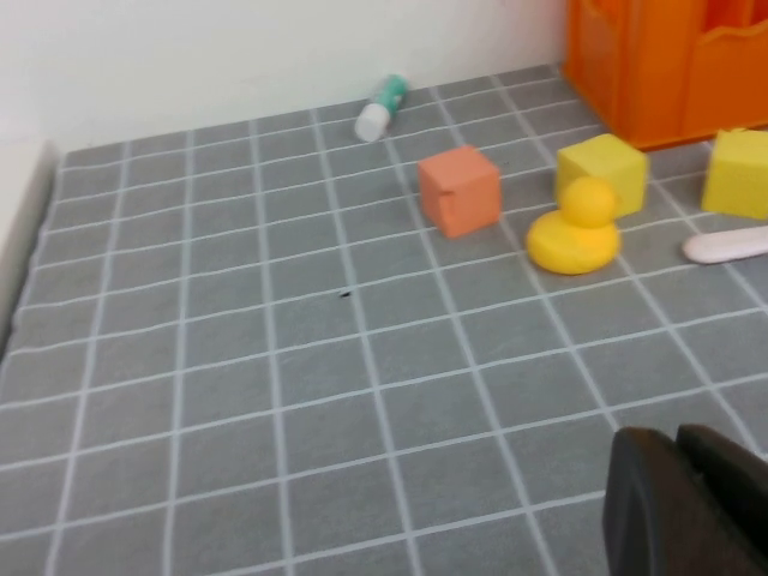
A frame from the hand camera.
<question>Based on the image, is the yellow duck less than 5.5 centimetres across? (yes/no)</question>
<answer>Yes</answer>
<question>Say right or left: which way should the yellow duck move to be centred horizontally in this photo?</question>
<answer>left</answer>
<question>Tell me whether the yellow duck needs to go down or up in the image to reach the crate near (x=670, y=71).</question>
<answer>up</answer>
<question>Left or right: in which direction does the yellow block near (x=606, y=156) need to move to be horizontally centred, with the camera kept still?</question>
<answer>left</answer>
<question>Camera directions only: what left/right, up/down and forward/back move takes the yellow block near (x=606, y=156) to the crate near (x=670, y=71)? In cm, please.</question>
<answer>4.6 to the right, 5.6 up, 2.7 forward</answer>
